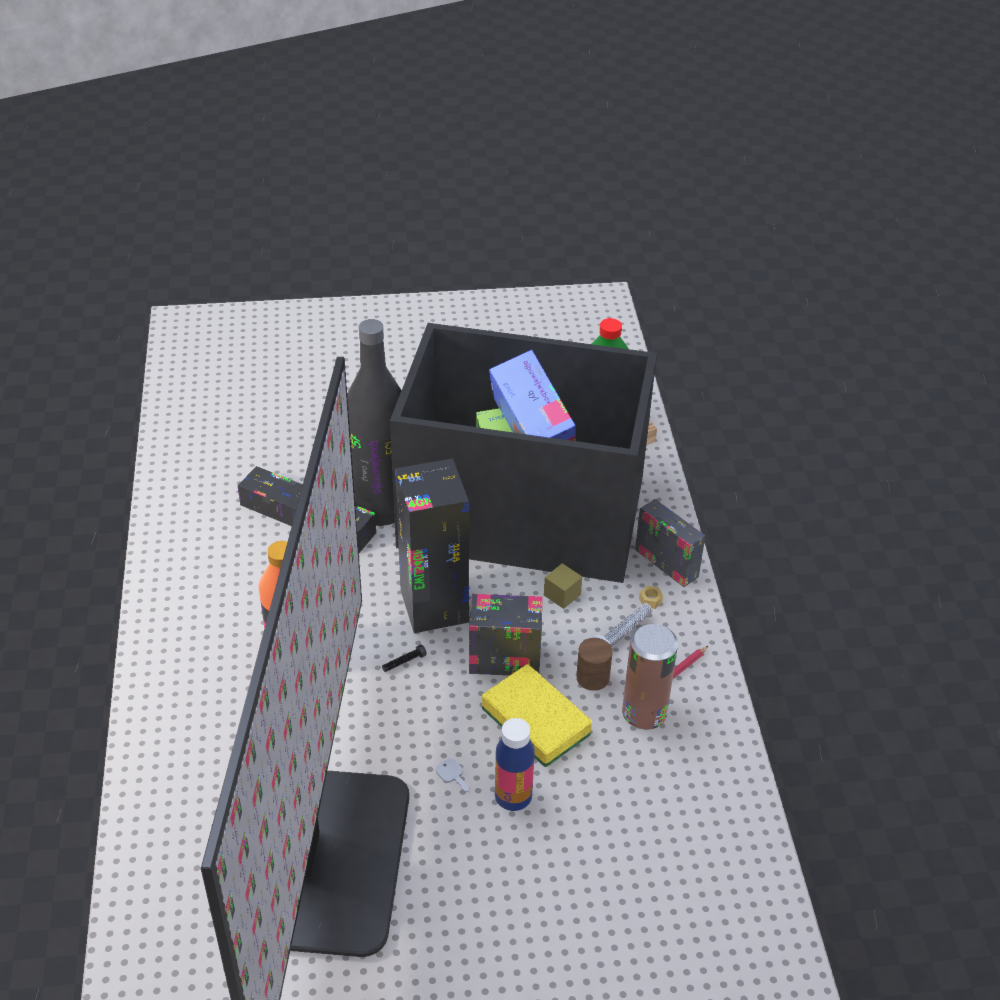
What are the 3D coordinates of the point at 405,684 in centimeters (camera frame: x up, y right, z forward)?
(-22.1, -11.3, 174.2)

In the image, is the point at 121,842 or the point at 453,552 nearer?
the point at 121,842

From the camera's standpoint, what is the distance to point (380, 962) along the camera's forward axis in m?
1.482

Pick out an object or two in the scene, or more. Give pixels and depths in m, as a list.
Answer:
- bolt (405, 658): 1.757 m

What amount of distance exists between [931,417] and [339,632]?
195.9cm

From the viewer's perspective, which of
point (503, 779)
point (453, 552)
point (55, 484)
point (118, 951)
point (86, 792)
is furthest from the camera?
point (55, 484)

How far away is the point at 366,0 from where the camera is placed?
4.405 metres

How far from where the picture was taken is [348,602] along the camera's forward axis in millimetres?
1605

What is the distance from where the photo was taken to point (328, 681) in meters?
1.504

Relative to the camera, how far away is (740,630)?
8.840ft

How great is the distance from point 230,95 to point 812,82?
166.8cm

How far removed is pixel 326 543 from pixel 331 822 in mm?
347

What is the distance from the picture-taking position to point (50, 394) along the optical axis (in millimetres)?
3149

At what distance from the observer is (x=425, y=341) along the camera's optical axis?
1.866 metres

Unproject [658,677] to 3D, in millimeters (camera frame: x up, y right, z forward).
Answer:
(-198, 177, 1629)

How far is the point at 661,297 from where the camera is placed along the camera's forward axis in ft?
11.294

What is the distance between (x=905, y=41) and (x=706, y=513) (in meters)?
2.212

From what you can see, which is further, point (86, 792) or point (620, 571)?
point (86, 792)
